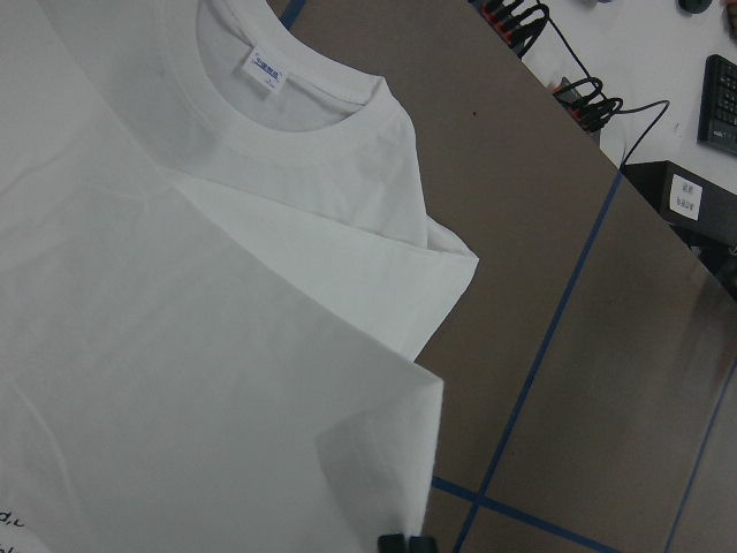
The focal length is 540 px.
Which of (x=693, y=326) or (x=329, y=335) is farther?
(x=693, y=326)

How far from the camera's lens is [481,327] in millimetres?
525

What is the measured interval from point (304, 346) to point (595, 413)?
1.577ft

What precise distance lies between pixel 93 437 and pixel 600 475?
0.587m

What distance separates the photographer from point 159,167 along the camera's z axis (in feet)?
1.176

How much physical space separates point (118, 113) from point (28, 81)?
0.166 feet

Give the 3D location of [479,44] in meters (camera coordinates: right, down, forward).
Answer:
(0.102, -0.217, 0.493)

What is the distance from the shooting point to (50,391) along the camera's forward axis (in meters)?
0.283

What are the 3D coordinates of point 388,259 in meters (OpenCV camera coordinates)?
(0.017, -0.017, 0.458)

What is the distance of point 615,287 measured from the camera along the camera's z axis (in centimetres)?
63.2

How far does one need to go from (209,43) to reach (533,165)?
33.0cm

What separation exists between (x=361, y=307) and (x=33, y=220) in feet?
0.791

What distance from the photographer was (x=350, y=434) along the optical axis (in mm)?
184

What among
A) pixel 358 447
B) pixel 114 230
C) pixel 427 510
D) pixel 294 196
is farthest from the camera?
pixel 427 510

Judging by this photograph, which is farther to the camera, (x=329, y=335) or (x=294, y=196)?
(x=294, y=196)

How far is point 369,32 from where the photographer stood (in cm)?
43.3

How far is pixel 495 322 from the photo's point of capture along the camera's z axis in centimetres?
53.4

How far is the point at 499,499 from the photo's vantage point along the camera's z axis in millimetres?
561

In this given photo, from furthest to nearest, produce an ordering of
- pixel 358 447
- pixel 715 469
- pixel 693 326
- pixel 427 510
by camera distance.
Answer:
pixel 715 469 → pixel 693 326 → pixel 427 510 → pixel 358 447

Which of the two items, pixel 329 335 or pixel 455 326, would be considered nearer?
pixel 329 335

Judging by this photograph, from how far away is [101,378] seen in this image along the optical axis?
0.286 m

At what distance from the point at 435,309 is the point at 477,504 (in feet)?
0.705

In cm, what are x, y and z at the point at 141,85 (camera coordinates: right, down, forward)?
(-14.9, -12.6, 34.9)
